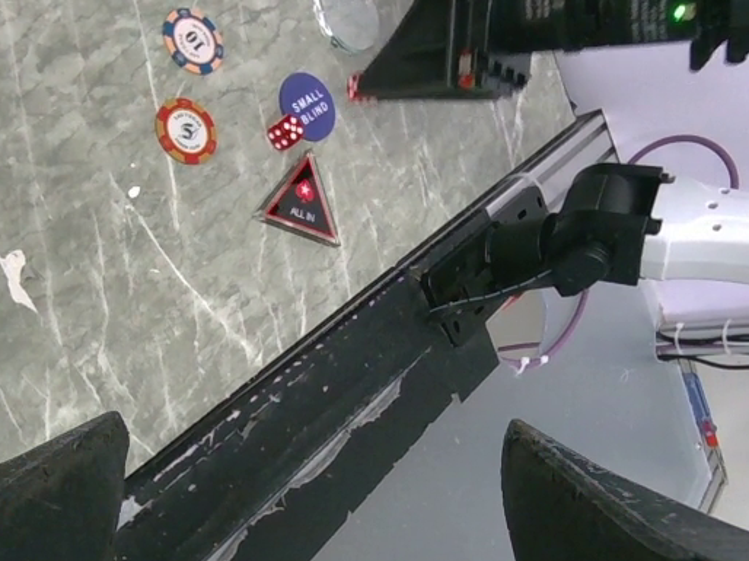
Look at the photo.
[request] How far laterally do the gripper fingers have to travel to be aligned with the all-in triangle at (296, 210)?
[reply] Roughly 2.6 cm left for the all-in triangle at (296, 210).
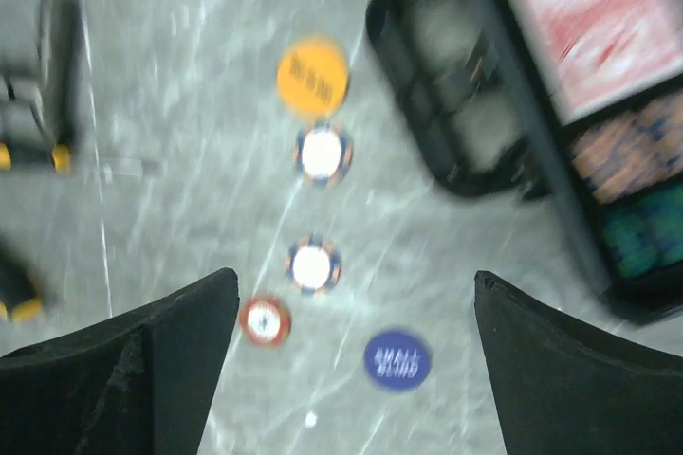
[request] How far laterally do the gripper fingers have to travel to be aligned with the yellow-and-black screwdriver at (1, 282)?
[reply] Roughly 28.1 cm left for the yellow-and-black screwdriver at (1, 282).
